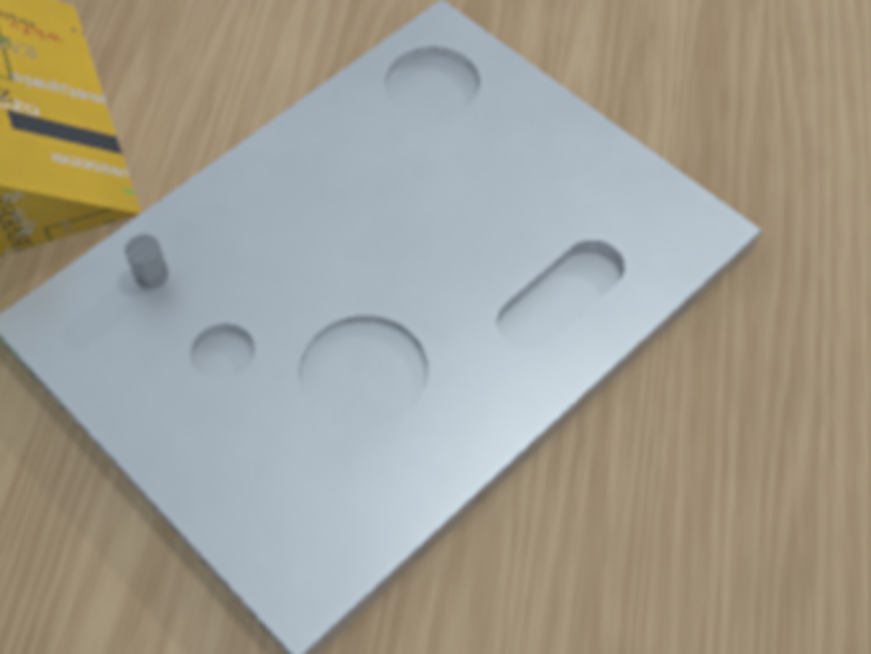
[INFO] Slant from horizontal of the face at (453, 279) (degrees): 0
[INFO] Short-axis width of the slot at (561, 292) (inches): 0.8
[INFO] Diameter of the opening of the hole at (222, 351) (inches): 0.8
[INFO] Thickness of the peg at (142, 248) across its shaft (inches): 0.4
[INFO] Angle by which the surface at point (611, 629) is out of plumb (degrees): 90
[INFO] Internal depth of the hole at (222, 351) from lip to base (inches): 0.2
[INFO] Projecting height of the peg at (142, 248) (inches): 0.6
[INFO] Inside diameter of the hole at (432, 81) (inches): 1.3
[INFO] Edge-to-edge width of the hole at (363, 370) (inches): 1.6
